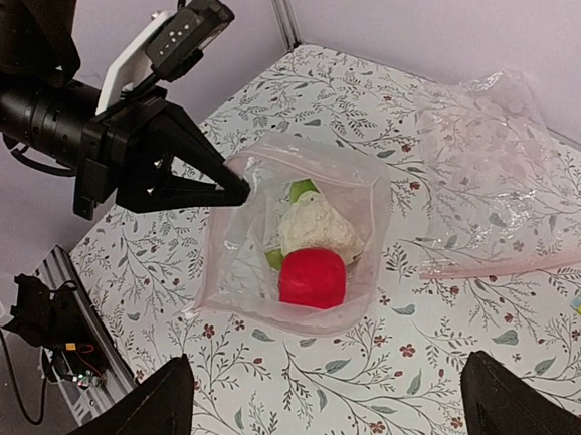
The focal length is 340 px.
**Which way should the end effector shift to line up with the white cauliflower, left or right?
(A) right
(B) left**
B

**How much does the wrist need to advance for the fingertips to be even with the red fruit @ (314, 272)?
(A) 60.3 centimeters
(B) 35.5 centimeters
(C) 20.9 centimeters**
C

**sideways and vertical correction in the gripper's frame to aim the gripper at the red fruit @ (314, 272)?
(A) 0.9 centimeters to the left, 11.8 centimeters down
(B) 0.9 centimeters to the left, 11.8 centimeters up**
A

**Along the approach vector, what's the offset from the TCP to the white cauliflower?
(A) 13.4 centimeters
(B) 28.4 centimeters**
B

